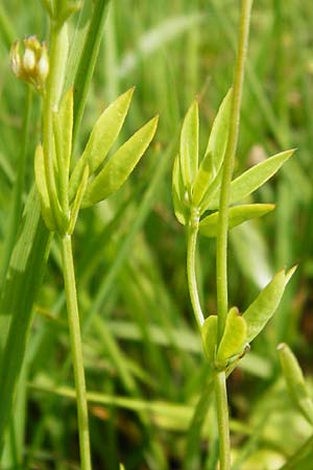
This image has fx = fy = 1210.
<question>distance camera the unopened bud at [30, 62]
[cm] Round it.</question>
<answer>14 cm</answer>
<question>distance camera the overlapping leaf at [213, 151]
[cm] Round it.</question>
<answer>15 cm</answer>
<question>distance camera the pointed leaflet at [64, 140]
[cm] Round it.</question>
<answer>15 cm</answer>
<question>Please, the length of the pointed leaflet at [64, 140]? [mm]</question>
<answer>14 mm</answer>
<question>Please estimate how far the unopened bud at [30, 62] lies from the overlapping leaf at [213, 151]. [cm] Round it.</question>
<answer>3 cm</answer>
